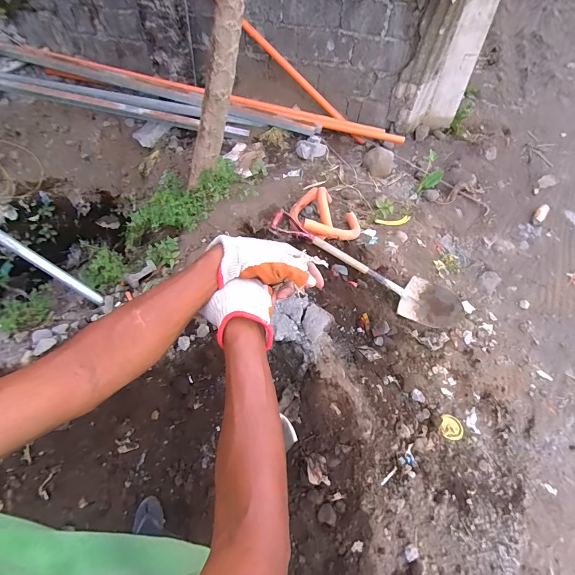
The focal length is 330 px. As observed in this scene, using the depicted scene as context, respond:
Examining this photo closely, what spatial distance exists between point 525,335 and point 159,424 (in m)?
1.786

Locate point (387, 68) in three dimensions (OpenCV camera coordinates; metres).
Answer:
(0.709, -1.556, 2.343)

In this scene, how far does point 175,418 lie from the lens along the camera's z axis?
125.5 centimetres

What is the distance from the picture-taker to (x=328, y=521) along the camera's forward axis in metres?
1.128

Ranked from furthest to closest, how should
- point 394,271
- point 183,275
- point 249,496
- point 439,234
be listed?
point 439,234 → point 394,271 → point 183,275 → point 249,496

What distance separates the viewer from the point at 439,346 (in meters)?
1.579

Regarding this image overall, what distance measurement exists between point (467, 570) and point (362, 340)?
84.5cm

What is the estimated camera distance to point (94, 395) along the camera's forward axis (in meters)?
0.344

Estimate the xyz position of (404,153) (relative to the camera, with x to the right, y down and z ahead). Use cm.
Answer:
(91.1, -103.9, 256.5)

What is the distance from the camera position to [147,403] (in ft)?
4.261

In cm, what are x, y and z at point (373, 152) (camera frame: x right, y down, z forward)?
(61.5, -96.3, 235.5)

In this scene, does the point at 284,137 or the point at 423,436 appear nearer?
the point at 423,436

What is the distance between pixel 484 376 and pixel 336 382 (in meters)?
0.815

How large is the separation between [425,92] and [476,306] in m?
1.643

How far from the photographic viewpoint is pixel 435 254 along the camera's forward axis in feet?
6.378

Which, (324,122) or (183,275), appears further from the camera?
(324,122)

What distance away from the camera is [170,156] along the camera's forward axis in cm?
251.4

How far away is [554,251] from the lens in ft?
6.620

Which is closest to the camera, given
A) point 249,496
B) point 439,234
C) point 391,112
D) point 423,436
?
point 249,496

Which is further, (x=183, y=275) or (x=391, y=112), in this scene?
(x=391, y=112)

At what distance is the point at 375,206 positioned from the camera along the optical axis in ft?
6.538

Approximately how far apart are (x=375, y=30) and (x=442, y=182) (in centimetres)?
108.8

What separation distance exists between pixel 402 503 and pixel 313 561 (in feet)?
1.184
